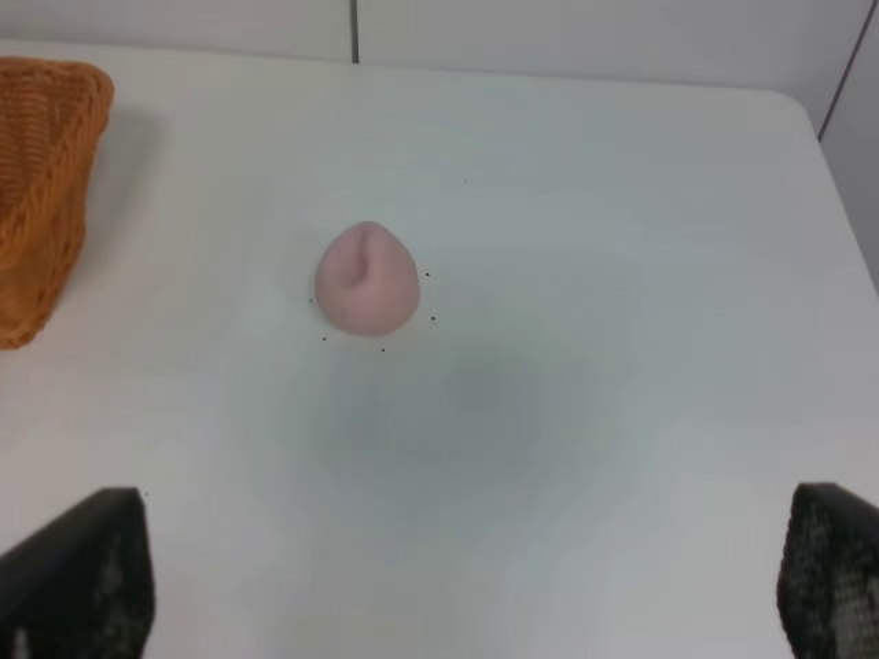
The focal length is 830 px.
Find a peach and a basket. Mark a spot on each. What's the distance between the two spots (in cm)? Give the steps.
Peach: pixel (367, 279), depth ≈ 48.0 cm
Basket: pixel (41, 192), depth ≈ 44.3 cm
Offset across the image ≈ 17.2 cm
Depth offset = 48.0 - 44.3 = 3.7 cm
Straight-line distance = sqrt(offset across the image^2 + depth offset^2) = sqrt(17.2^2 + 3.7^2) = 17.6 cm
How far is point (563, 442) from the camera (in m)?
0.450
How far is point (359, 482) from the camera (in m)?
0.430
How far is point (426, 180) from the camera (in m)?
0.592
